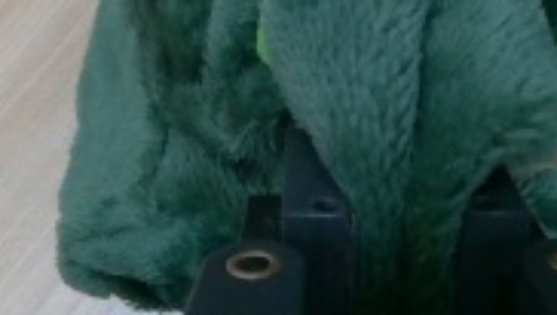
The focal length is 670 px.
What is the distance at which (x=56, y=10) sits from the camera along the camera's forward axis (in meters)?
0.246

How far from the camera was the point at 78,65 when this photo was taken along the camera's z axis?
0.242 m

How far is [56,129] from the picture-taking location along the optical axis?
239mm

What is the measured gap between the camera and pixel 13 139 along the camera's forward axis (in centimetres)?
24.1

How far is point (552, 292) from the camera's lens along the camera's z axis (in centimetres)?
6.8

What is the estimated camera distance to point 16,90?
243mm

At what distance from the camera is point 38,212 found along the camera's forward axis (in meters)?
0.236

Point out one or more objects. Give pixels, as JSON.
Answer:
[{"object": "plush dinosaur", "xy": [396, 47]}]
